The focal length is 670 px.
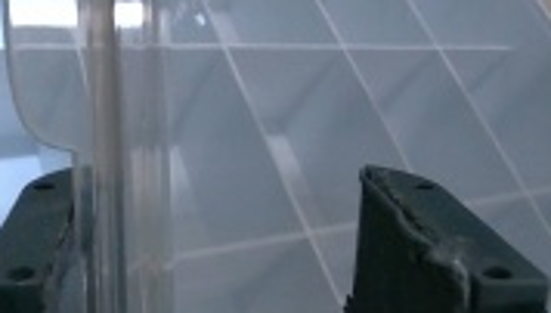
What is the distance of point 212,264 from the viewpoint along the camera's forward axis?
21.3cm

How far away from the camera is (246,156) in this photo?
0.753 feet

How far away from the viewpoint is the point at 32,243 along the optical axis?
0.077 m

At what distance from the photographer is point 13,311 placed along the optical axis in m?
0.068

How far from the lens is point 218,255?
0.215 metres

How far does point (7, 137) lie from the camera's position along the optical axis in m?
0.247

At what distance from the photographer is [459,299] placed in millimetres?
75

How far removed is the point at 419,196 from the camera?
0.312 ft

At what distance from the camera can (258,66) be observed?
0.245m
